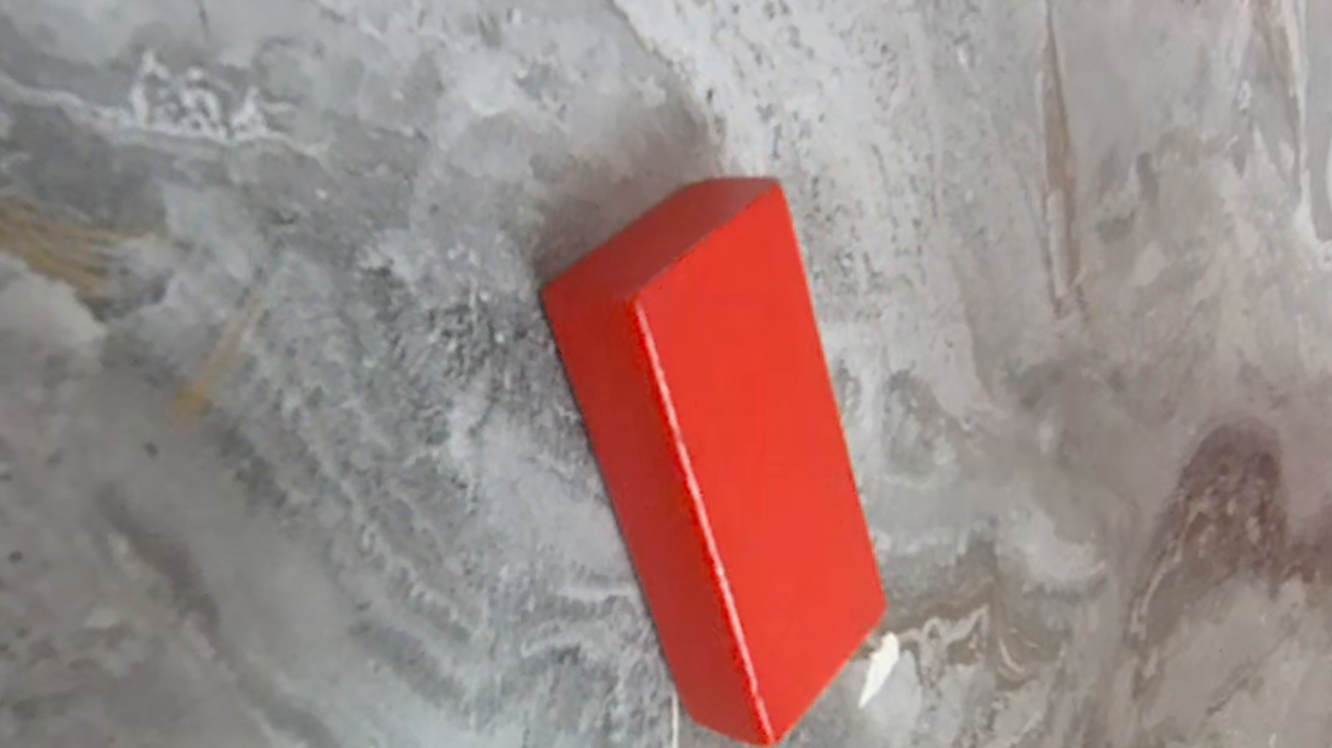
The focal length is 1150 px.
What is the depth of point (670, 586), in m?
0.14
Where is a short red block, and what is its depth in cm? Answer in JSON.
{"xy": [685, 319], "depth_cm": 12.4}
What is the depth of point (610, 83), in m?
0.13
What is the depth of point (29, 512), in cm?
9.3
